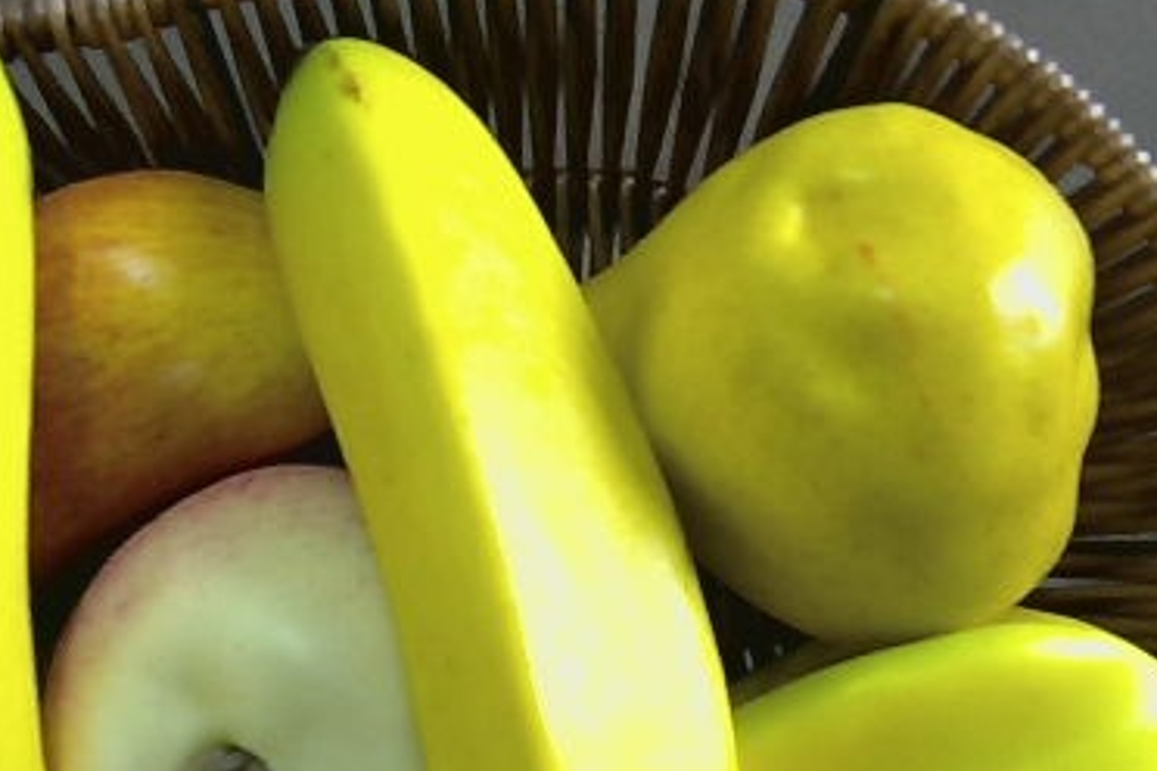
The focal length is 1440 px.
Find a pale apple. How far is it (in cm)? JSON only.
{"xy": [231, 716], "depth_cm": 19.5}
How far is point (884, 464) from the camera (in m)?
0.18
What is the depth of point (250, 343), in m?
0.22
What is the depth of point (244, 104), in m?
0.24
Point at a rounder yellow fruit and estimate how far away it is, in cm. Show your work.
Location: (844, 334)
Opposite edges: (782, 131), (984, 620)
Size in pixels = √((984 − 782)² + (620 − 131)²) = 529 px
Real size ≈ 7.2 cm
Distance from the camera = focal length × real size ÷ size in pixels = 1440 × 7.2 ÷ 529 = 19.6 cm
